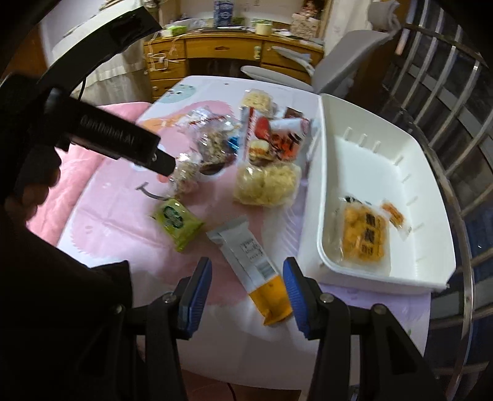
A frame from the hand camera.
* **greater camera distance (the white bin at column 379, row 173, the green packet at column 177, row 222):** The white bin.
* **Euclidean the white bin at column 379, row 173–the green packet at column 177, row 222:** 0.38m.
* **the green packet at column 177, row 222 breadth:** 0.04m.
